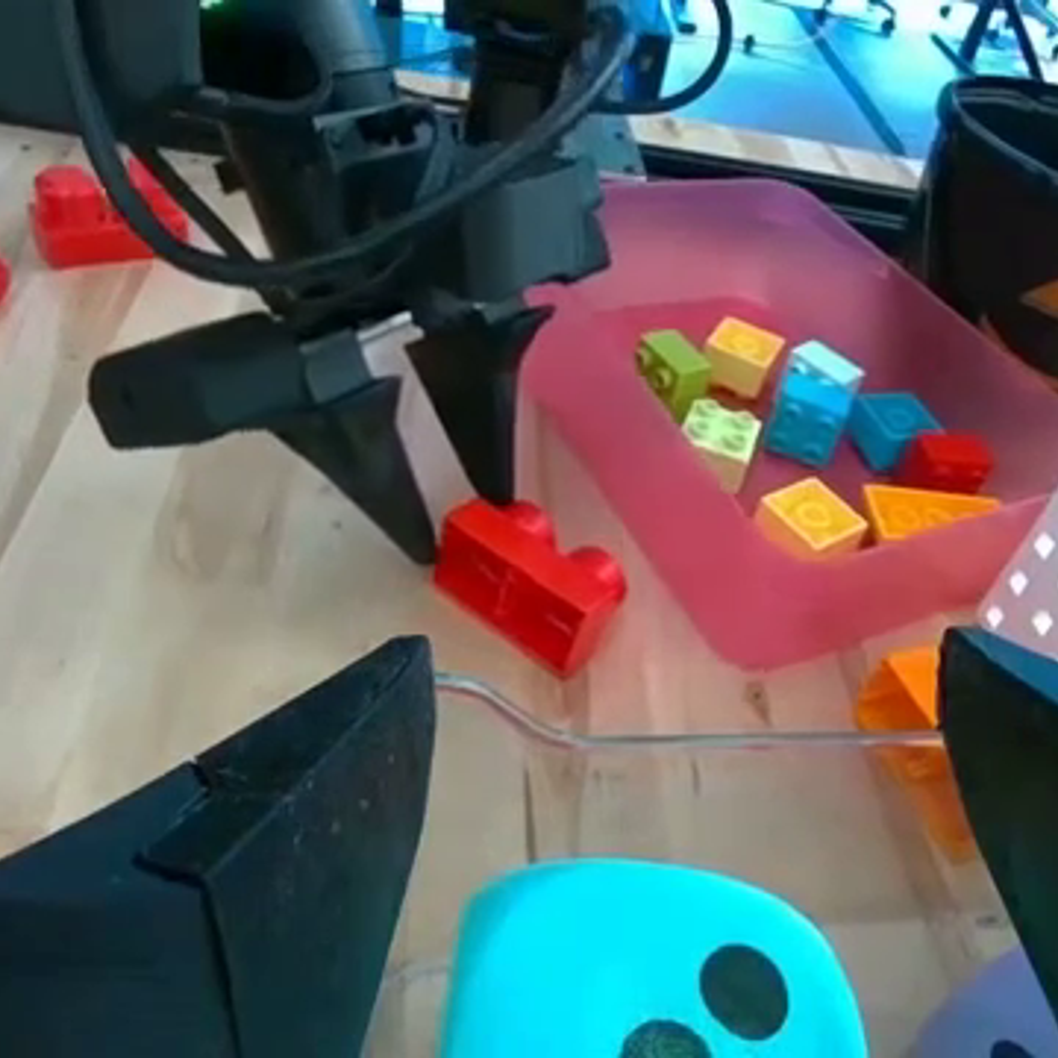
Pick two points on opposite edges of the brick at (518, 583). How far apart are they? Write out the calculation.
True span ≈ 3.9 cm
Endpoints: (489, 623), (554, 536)
Span in pixels = √((554 − 489)² + (623 − 536)²) = 109 px
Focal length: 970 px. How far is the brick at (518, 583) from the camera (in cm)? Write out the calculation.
Depth = focal length × true span ÷ span in pixels = 970 × 3.9 ÷ 109 = 34.7 cm
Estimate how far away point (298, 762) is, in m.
0.074
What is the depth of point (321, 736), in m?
0.080
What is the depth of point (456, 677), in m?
0.321
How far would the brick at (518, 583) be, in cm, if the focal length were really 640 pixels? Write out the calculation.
Depth = focal length × true span ÷ span in pixels = 640 × 3.9 ÷ 109 = 22.9 cm
